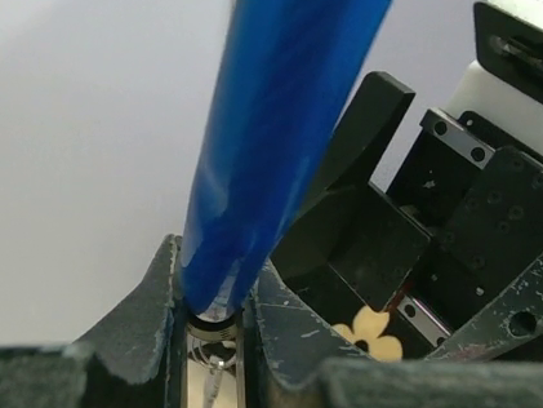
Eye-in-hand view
the point at (494, 110) depth value (centimeters): 24.0
farther target (the point at (67, 180), the point at (227, 327)): point at (67, 180)
closer to viewer the point at (22, 323) vs the point at (408, 79): point at (22, 323)
the point at (17, 40) depth estimate (centimeters): 67.0
distance camera to the point at (76, 101) (centimeters): 75.5
distance from the point at (76, 101) to the point at (67, 180) (centimeters): 11.1
